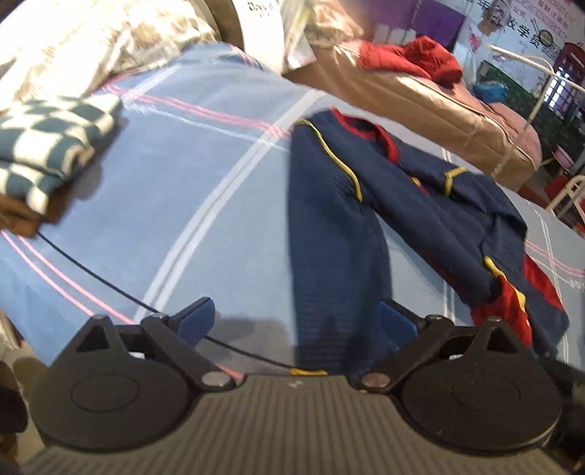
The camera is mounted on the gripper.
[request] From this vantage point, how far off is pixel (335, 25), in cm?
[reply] about 87.9 cm
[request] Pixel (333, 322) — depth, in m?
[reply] about 0.236 m
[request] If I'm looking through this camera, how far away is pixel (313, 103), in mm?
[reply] about 483 mm
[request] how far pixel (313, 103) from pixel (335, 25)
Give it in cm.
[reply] about 74.5 cm
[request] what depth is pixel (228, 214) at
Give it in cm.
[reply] about 29.0 cm
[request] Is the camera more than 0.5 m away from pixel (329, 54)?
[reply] yep
